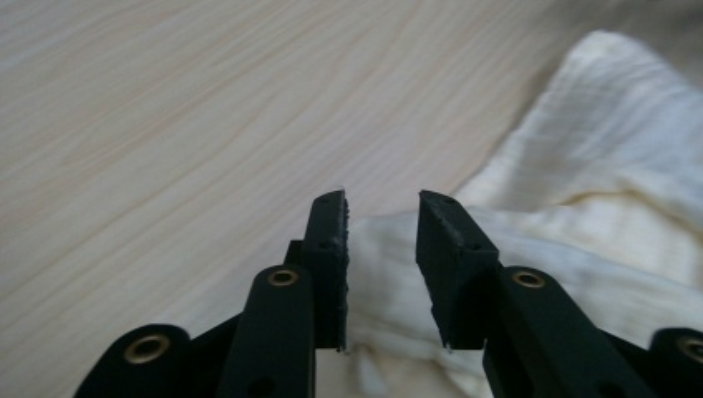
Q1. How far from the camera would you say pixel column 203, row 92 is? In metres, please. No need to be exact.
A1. Its depth is about 0.21 metres.

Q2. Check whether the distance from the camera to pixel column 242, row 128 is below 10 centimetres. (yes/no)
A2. no

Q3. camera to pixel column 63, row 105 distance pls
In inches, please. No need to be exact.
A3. Depth: 8 inches.

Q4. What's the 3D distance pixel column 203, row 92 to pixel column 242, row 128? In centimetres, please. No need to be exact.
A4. Roughly 4 centimetres.

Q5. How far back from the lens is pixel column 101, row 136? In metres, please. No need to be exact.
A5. Estimated at 0.20 metres.

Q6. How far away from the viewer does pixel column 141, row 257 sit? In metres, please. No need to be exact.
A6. It's roughly 0.16 metres from the lens.

